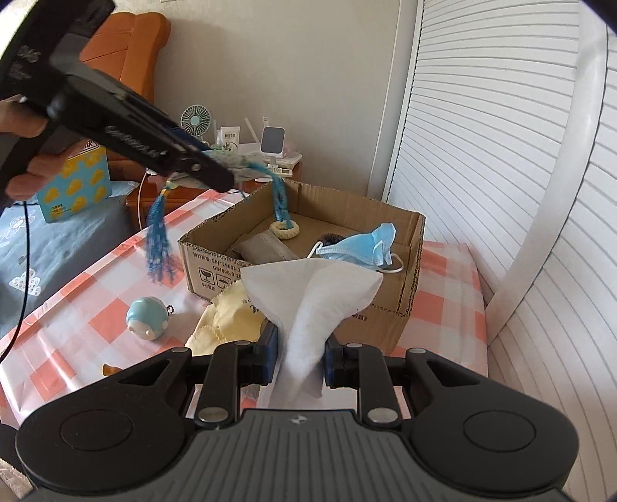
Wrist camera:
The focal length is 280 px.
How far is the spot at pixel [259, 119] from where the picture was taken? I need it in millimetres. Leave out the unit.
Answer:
948
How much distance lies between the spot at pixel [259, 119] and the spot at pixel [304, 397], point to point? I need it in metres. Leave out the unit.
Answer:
1.029
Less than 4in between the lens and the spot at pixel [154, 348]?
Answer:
no
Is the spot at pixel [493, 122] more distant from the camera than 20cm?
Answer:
yes
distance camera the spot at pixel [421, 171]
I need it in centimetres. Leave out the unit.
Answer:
74.8
